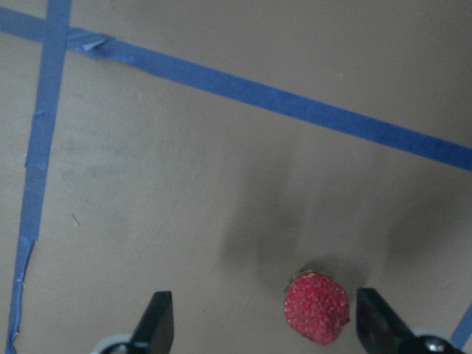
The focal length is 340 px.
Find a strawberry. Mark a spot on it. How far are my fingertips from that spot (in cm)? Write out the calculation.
Where the fingertips would meet: pixel (263, 301), depth ≈ 16.0 cm
Strawberry: pixel (317, 302), depth ≈ 15.5 cm
Ahead = object depth - fingertip depth = 15.5 - 16.0 = -0.5 cm
Right of the fingertips ≈ 2.4 cm
Down from the fingertips ≈ -0.1 cm
Straight-line distance = sqrt(ahead^2 + right^2 + down^2) = sqrt((-0.5)^2 + 2.4^2 + (-0.1)^2) = 2.5 cm
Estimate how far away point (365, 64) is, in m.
0.15
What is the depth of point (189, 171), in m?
0.16
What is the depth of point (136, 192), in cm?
16.7
